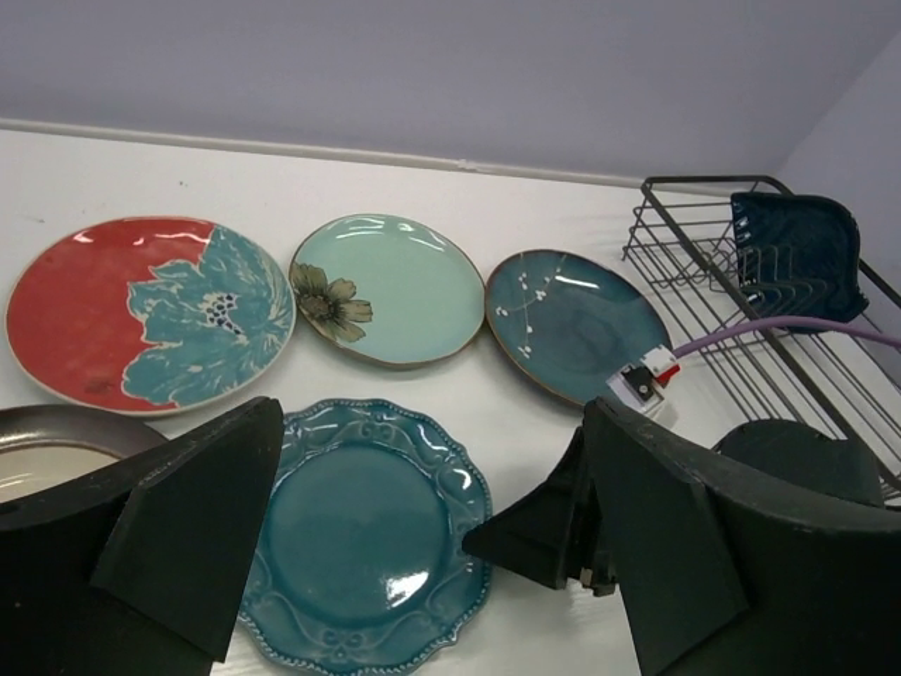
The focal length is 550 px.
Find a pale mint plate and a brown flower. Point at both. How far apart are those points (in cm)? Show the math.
Pale mint plate: pixel (386, 288), depth ≈ 55.7 cm
Brown flower: pixel (324, 302), depth ≈ 52.1 cm
Difference across the image ≈ 5.7 cm
Depth difference = 55.7 − 52.1 = 3.6 cm
Distance = √(difference across the image² + depth difference²) = √(5.7² + 3.6²) = 6.7 cm
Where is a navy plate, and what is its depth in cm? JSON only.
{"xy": [570, 323], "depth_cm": 59.9}
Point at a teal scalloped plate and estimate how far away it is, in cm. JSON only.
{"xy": [363, 583], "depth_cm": 38.4}
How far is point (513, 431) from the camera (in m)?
0.500
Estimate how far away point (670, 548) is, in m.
0.095
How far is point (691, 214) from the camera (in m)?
0.830
